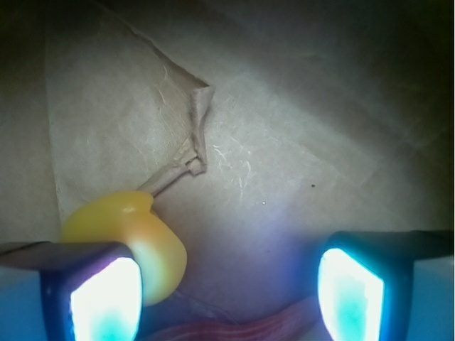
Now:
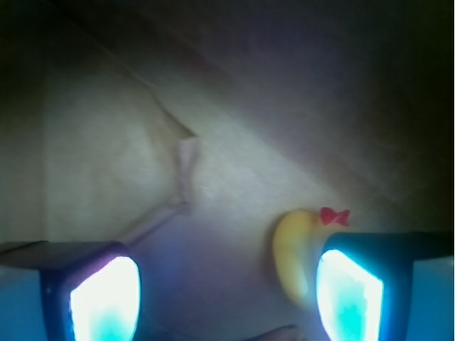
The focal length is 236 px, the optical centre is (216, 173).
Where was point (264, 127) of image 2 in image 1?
[276, 78]
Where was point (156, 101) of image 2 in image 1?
[159, 57]
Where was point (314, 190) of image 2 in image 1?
[332, 144]
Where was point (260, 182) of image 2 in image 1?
[275, 137]
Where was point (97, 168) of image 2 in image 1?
[103, 130]
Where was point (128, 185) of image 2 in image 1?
[136, 147]
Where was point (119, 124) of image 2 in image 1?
[123, 84]
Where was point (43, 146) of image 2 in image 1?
[45, 112]
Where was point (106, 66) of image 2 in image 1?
[106, 25]
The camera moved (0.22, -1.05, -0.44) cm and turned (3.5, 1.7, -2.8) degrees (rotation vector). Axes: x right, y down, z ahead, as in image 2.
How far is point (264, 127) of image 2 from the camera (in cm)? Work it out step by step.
Same point in image 1: (276, 78)
Lens distortion: small
Corrected for the turn = (276, 78) rotated by (-3.5, -1.7, 2.8) degrees = (271, 98)
Disparity in y = 98 − 127 = -29 px
Pixels from centre = 98 − 173 = -75 px
Depth = (focal length × move down − pixels from centre × move ahead) ÷ disparity = (236 × (-1.05) − (-75) × (-0.44)) ÷ (-29) = (-247.8 − 33) ÷ (-29) = -280.8 ÷ (-29) = 9.7 cm
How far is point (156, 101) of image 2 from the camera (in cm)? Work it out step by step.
Same point in image 1: (159, 57)
Lens distortion: small
Corrected for the turn = (159, 57) rotated by (-3.5, -1.7, 2.8) degrees = (159, 71)
Disparity in y = 71 − 101 = -30 px
Pixels from centre = 71 − 173 = -102 px
Depth = (focal length × move down − pixels from centre × move ahead) ÷ disparity = (236 × (-1.05) − (-102) × (-0.44)) ÷ (-30) = (-247.8 − 44.88) ÷ (-30) = -292.68 ÷ (-30) = 9.8 cm
